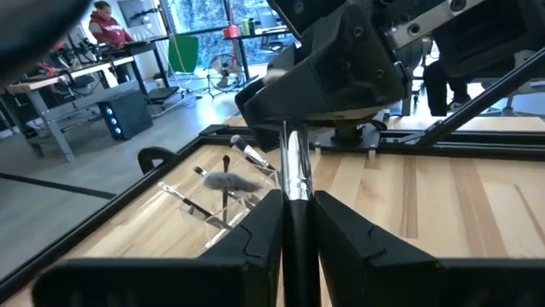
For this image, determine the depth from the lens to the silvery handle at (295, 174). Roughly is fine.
I'd estimate 11 cm.
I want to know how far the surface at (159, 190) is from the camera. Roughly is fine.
It's roughly 57 cm from the lens.
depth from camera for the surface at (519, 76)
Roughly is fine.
That's 41 cm.
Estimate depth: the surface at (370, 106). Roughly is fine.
About 16 cm from the camera.
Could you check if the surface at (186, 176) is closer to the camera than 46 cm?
No.
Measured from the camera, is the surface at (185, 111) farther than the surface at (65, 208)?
Yes.
